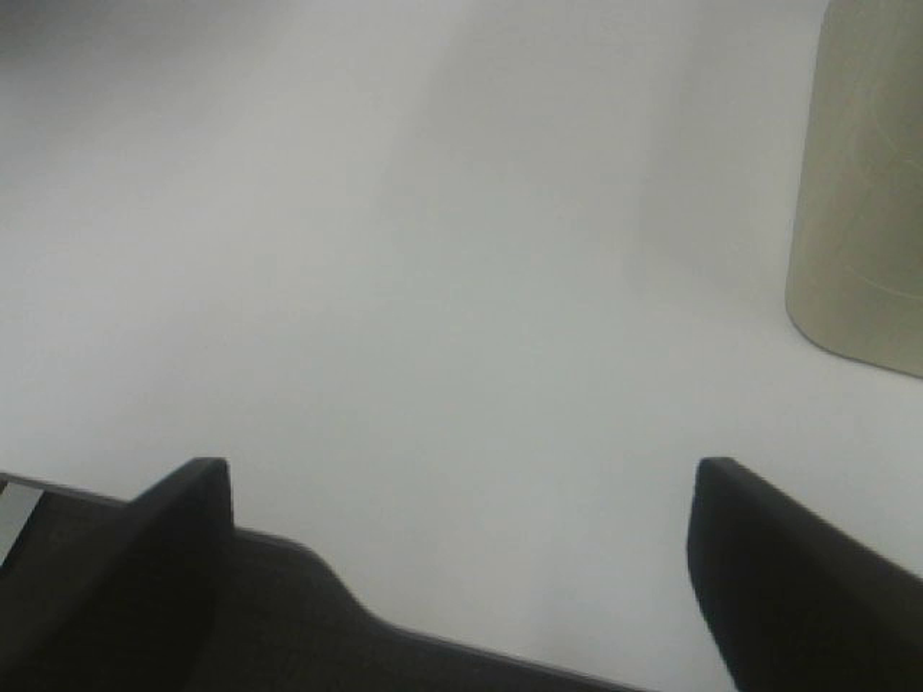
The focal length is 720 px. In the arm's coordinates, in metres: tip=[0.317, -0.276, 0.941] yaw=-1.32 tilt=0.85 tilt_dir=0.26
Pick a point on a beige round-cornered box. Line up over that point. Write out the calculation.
Beige round-cornered box: pixel (866, 188)
Going straight down, the gripper lands at: (453, 630)
Gap right in the picture: about 0.173 m
Gap up in the picture: about 0.163 m
Picture right, in the arm's axes = (cos(yaw), sin(yaw)) = (cos(-1.32), sin(-1.32)) = (0.248, -0.969)
Picture up, in the arm's axes = (-sin(yaw), cos(yaw)) = (0.969, 0.248)
Move = gap right * picture right + gap up * picture up = 0.173 * (0.248, -0.969) + 0.163 * (0.969, 0.248) = (0.201, -0.127) m
Goal = tip + move = (0.317, -0.276) + (0.201, -0.127) = (0.518, -0.403) m
Length of the move = sqrt(0.201^2 + (-0.127)^2) = 0.238 m
Lined up to begin with (within 0.02 m)? 0.238 >= 0.02, so no
